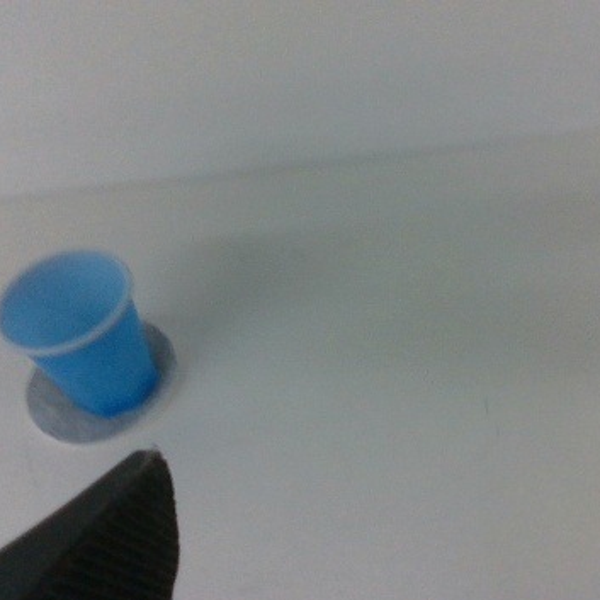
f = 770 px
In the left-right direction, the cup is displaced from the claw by 17 cm left.
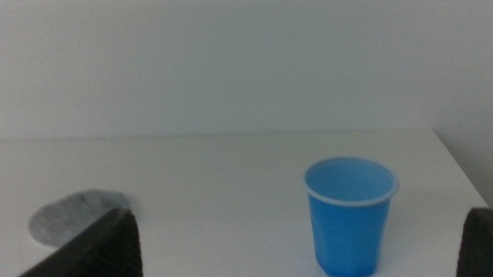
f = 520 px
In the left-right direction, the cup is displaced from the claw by 6 cm right.
